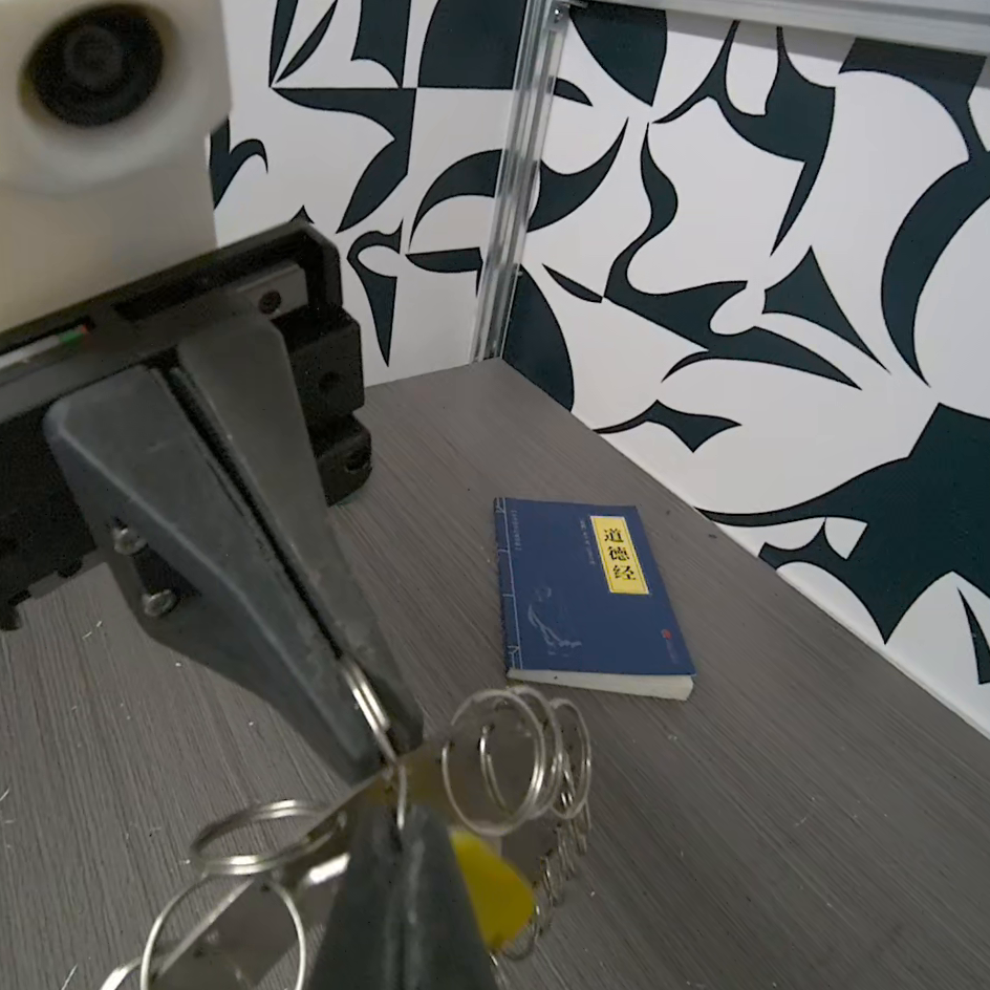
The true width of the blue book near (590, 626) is 13.1 cm.
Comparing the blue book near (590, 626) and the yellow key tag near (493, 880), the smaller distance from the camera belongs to the yellow key tag.
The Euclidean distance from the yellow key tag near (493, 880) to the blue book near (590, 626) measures 47.3 cm.
